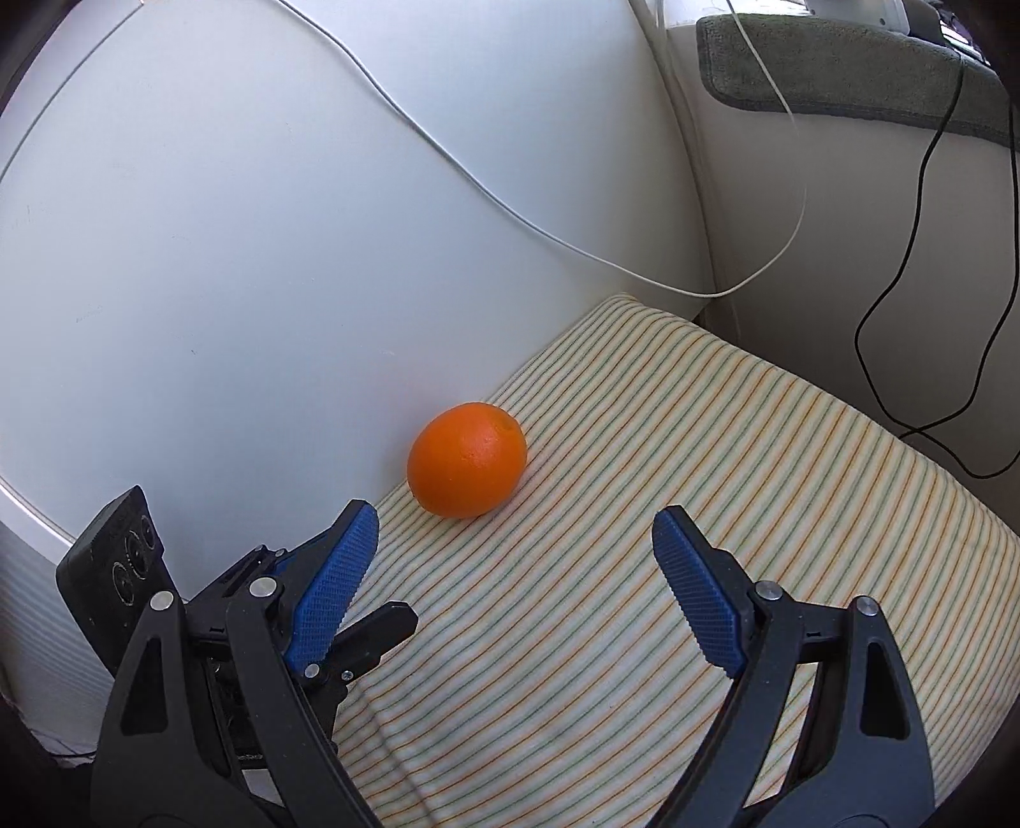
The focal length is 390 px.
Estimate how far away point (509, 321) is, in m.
0.28
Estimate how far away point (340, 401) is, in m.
0.23
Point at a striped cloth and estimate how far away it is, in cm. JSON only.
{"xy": [554, 691], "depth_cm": 15.0}
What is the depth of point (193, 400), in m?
0.17
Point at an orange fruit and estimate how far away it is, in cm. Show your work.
Pixel: (465, 461)
Endpoints: (410, 489), (522, 433)
Span in pixels = √((522 - 410)² + (489 - 433)²) = 125 px
Real span ≈ 7.1 cm
Depth = focal length × real span / span in pixels = 390 × 7.1 / 125 = 22.2 cm
